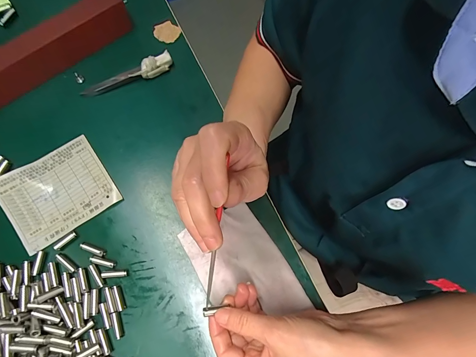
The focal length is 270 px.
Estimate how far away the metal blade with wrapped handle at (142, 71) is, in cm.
30.9
